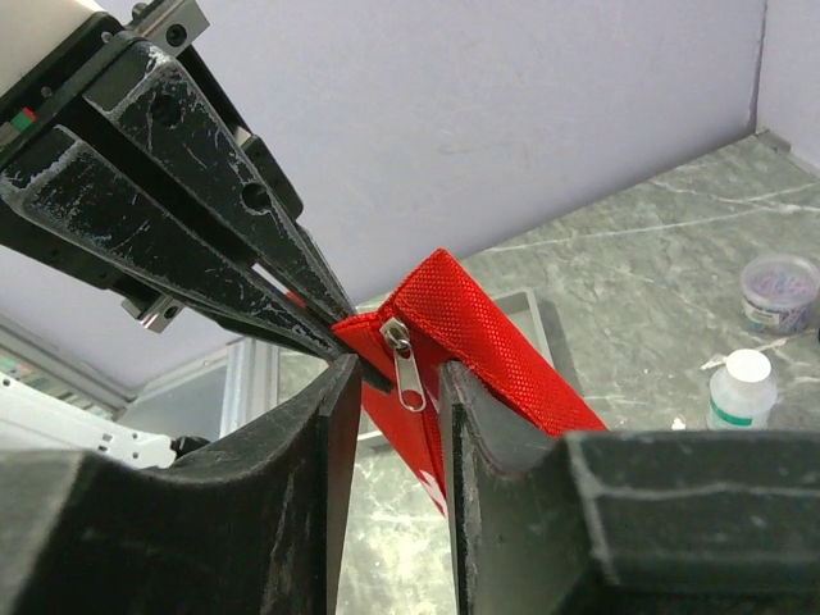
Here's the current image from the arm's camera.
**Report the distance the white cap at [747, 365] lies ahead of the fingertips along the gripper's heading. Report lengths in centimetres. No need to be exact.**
12 cm

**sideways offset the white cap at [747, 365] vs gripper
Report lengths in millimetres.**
248 mm right

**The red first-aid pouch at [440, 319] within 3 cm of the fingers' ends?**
yes

